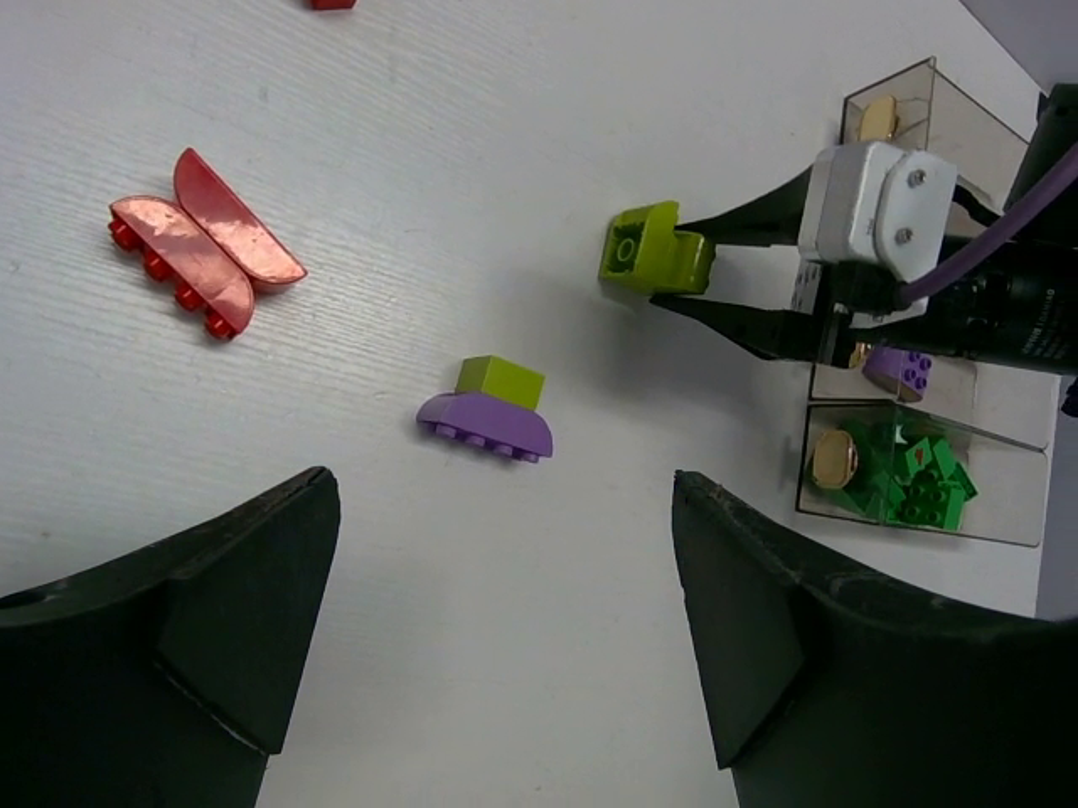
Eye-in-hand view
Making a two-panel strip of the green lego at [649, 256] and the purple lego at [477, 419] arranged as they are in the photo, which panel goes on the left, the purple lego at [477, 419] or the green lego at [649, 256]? the purple lego
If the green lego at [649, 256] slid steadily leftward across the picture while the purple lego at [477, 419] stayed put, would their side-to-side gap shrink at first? yes
